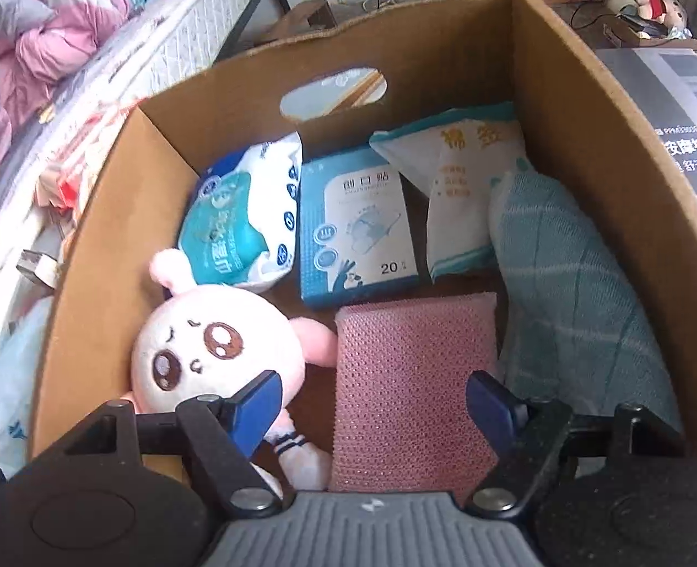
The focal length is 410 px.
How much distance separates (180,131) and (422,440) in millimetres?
279

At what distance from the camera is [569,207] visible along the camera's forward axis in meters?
0.178

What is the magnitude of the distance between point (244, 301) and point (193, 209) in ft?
0.348

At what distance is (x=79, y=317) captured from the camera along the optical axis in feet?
0.627

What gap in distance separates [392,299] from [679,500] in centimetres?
20.7

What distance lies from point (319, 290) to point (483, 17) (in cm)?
20.8

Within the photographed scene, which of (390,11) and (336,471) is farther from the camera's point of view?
(390,11)

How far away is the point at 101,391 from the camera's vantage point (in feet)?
0.631

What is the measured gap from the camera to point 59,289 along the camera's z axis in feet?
0.612

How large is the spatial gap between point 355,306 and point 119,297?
0.144 m

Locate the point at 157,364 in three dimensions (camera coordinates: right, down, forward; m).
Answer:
(-0.096, 0.040, 0.189)

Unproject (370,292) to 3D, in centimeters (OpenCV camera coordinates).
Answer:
(1.3, 0.5, 24.1)

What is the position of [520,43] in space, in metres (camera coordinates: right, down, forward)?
(0.110, -0.157, 0.217)

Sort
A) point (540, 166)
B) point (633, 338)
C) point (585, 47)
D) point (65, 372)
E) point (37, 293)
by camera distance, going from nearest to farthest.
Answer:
point (633, 338)
point (585, 47)
point (65, 372)
point (540, 166)
point (37, 293)

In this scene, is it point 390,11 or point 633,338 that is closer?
point 633,338

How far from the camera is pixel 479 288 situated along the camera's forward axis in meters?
0.231

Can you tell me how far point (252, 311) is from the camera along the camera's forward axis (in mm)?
211

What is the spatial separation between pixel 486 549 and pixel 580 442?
45mm

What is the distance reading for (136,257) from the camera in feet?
0.804

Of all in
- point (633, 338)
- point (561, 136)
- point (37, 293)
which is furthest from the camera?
point (37, 293)

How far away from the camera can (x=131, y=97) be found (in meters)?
0.703

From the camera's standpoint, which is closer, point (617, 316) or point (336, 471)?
point (617, 316)

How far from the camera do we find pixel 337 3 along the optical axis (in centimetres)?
158.3
